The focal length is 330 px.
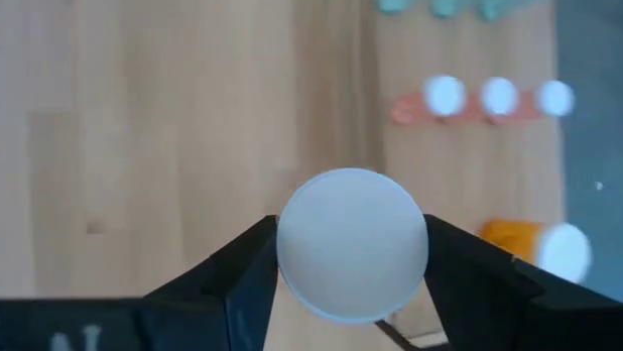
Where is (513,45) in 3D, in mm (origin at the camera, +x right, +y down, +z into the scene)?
(196, -125, 315)

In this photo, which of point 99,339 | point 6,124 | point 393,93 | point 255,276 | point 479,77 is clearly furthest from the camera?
point 6,124

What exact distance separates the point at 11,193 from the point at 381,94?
0.374 m

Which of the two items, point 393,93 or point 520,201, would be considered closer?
point 393,93

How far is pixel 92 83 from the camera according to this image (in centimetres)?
34.8

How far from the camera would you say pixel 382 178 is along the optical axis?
0.099 metres

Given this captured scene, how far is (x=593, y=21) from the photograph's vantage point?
1585 millimetres

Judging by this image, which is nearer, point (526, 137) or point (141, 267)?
point (526, 137)

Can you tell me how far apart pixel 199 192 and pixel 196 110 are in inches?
3.69

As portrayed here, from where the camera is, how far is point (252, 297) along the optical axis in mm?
79

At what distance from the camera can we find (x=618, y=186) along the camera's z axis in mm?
1628

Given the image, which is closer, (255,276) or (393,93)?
(255,276)

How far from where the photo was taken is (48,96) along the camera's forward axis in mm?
337

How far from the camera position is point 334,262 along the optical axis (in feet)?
0.305

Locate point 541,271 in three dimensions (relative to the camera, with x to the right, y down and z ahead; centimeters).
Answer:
(4.8, 2.0, 6.8)

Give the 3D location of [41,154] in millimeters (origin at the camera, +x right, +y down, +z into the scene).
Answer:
(-278, -21, 334)

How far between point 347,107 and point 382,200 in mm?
344

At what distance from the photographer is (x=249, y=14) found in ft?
1.297

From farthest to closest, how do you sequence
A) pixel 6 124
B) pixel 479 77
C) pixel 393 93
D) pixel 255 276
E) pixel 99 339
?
1. pixel 6 124
2. pixel 479 77
3. pixel 393 93
4. pixel 255 276
5. pixel 99 339

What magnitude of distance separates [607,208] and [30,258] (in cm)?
216.1

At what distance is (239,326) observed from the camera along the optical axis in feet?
0.230

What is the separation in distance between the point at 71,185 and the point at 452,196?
0.381 m

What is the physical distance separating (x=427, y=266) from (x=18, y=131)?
41.2cm
